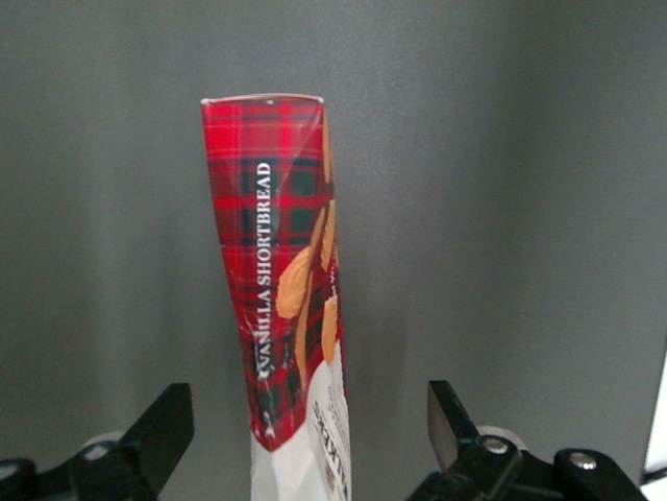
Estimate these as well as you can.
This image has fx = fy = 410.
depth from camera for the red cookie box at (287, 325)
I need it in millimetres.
The red cookie box at (287, 325) lies at roughly 145 mm from the camera.
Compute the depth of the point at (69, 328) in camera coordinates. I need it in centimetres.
The point at (69, 328) is at a depth of 24.7 cm.
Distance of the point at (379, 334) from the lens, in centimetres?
The camera is separated from the point at (379, 334) by 25.8 cm.
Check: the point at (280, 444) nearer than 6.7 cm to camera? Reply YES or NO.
NO
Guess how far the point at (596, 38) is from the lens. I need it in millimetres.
From where the picture was taken, the point at (596, 38) is about 241 mm away.
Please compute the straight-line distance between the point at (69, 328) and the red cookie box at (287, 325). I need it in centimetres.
A string stretched from the point at (69, 328) to the red cookie box at (287, 325) would measure 18.0 cm.
